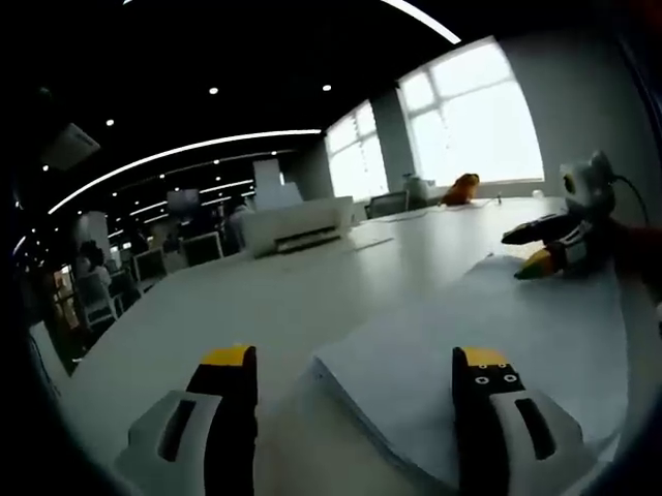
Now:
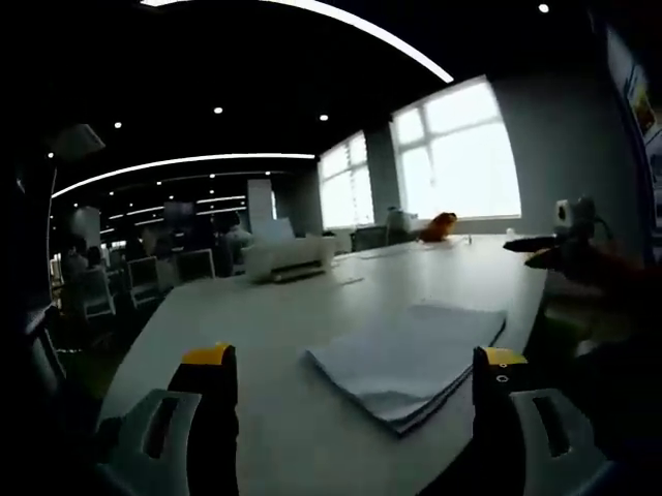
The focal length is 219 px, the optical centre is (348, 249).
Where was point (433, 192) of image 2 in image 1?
[450, 157]
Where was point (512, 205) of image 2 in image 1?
[534, 167]
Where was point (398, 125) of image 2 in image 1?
[406, 91]
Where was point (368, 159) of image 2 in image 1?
[377, 128]
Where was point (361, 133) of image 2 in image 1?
[367, 102]
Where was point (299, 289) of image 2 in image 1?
[308, 258]
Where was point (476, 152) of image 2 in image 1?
[491, 113]
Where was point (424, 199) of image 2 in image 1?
[440, 166]
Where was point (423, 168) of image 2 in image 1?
[437, 134]
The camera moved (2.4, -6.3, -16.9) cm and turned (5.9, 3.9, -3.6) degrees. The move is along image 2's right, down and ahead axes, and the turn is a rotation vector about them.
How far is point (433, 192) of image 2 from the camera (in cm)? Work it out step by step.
Match in image 1: (450, 157)
Lens distortion: too large to triangulate
Depth by eye ≈ 266.1 cm
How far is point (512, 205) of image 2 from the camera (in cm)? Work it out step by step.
Match in image 1: (534, 167)
Lens distortion: too large to triangulate
Depth by eye ≈ 182.5 cm
